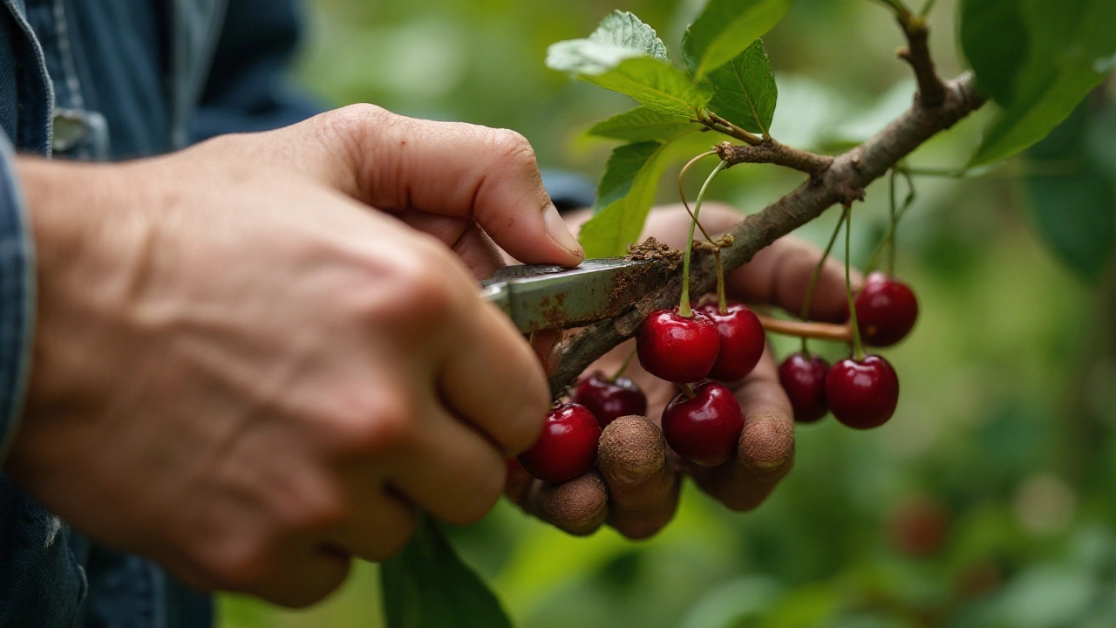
- dist the red cherry at (677, 345) to the cherry at (704, 425)? Give it in centimetres.
= 2.4
- Does the cherry at (704, 425) measure less than 0.9 cm from side to side?
= No
- How far should the jaws open to grab the red cherry at (677, 345)? Give it in centimetres.
= 2.2
